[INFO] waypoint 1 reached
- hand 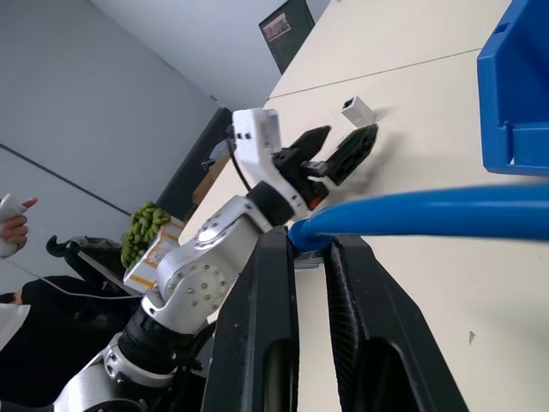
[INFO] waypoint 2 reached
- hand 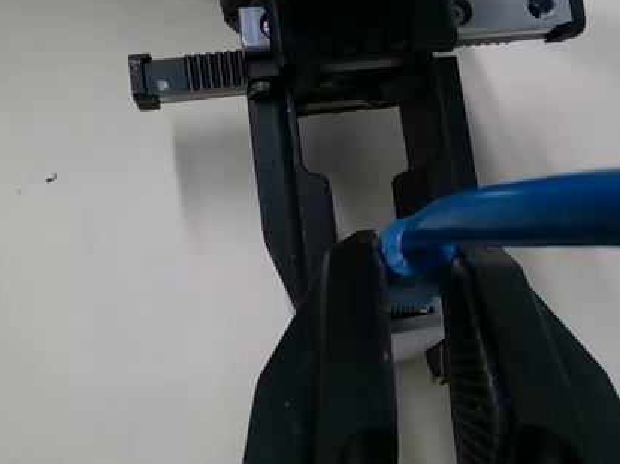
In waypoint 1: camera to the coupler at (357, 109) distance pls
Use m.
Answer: The depth is 0.366 metres.
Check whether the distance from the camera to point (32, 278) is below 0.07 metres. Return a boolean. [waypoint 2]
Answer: false
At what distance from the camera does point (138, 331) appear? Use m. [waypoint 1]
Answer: About 0.279 metres from the camera.
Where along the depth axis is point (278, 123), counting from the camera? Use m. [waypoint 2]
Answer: The depth is 0.125 metres.
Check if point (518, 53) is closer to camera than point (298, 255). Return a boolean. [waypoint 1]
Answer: false
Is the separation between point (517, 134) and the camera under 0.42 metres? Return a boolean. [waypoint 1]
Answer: true
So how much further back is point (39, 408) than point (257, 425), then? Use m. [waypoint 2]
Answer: Roughly 0.081 metres.
